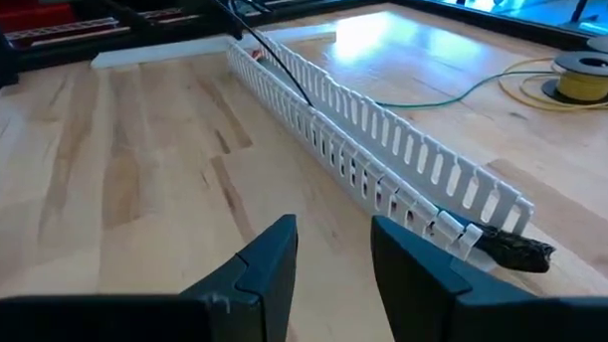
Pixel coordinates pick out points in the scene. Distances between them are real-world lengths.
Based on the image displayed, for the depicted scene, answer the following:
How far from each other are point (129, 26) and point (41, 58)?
146 mm

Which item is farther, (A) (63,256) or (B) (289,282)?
(A) (63,256)

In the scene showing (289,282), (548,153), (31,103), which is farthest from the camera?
(31,103)

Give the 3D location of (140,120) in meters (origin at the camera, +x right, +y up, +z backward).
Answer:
(-0.182, 0.056, -0.360)

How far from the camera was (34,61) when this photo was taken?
0.52 meters

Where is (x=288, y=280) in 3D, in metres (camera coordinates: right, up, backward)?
(-0.004, -0.028, -0.082)

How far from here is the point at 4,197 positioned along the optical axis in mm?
270

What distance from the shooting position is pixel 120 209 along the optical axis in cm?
24.9

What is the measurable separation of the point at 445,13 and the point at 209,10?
0.44 m

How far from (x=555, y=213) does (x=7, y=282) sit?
1.177ft

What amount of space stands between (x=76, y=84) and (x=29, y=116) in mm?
96

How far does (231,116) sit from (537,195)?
287mm

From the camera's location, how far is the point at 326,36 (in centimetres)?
55.6

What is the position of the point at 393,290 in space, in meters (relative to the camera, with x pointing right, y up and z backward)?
(0.024, -0.032, -0.085)

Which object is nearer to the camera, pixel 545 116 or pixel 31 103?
pixel 545 116

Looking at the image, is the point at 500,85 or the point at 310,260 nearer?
the point at 310,260

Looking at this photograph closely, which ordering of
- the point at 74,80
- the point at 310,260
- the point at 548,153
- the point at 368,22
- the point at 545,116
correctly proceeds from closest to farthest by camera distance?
the point at 310,260, the point at 548,153, the point at 545,116, the point at 74,80, the point at 368,22

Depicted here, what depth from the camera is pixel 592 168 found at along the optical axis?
24.8 cm

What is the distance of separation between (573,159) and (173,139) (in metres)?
0.36

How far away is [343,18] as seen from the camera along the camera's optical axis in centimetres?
64.4

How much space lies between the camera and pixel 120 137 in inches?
13.22

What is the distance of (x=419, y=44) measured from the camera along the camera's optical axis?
0.50m

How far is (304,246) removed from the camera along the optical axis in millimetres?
209
